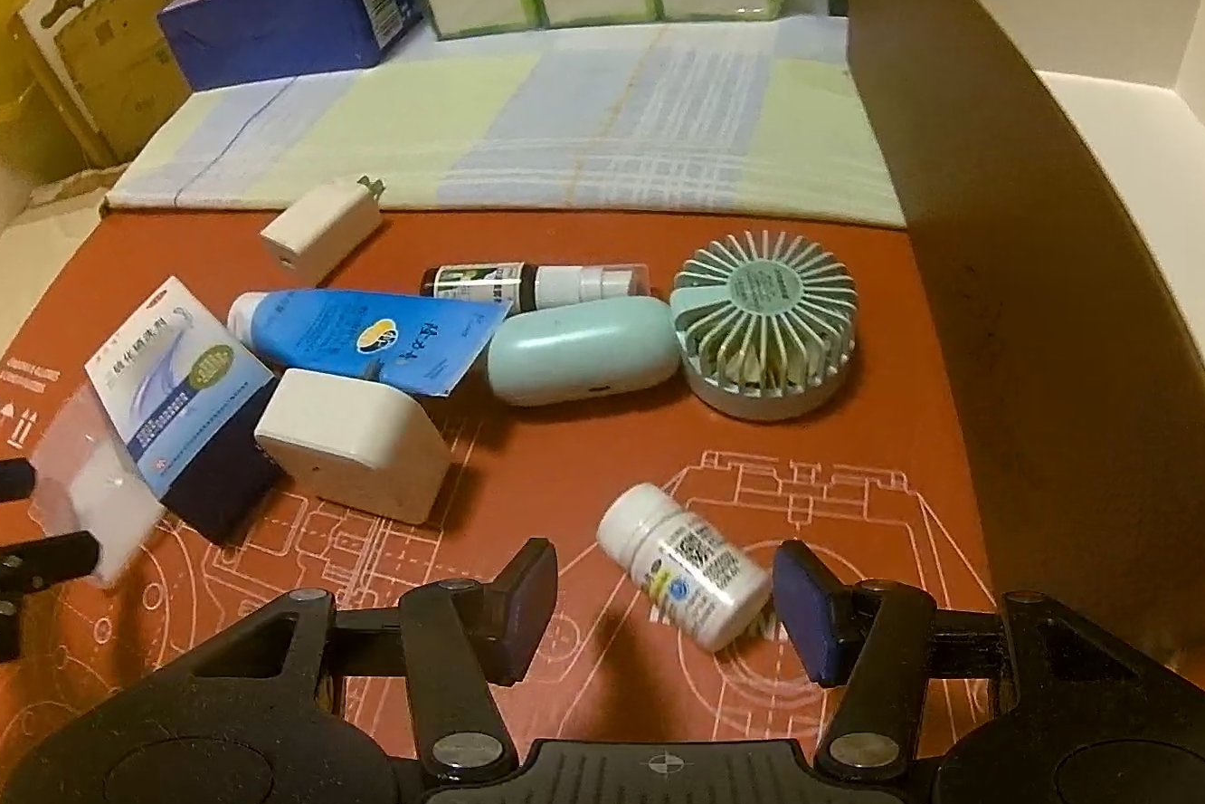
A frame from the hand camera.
- To get the small white pill bottle to the large brown box at [1121, 140], which way does it have to go in the frame: down or up?
- up
- which direction does the large brown box at [1121, 140] need to be dragged to reach the blue tube, right or left?
- left
- Across the image, toward the large brown box at [1121, 140], which way does the small white pill bottle need to go? Left or right?
- right
